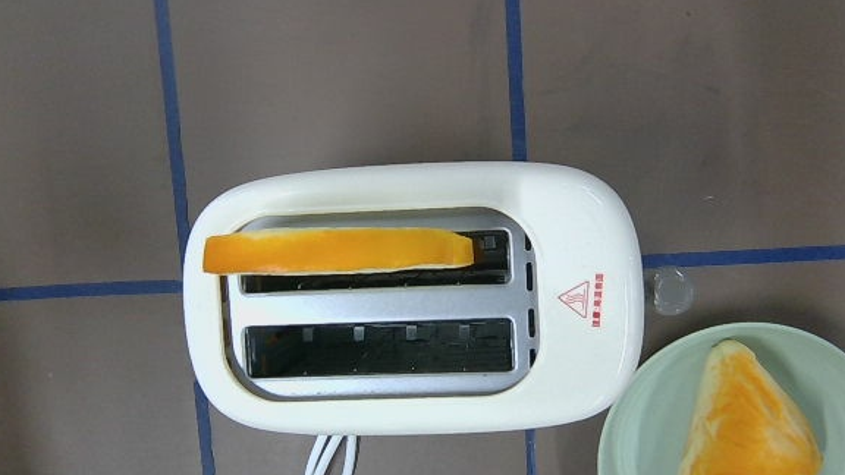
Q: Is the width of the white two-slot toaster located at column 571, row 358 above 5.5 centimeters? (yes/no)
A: Yes
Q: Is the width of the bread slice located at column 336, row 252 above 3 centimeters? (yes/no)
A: No
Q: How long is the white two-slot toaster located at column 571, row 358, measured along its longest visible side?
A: Approx. 21.9 centimeters
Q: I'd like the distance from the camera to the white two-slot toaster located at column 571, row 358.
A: Approx. 31.6 centimeters
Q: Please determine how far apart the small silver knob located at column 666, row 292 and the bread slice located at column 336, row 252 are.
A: Approx. 18.3 centimeters
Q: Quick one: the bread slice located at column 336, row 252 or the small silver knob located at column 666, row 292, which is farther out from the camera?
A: The small silver knob
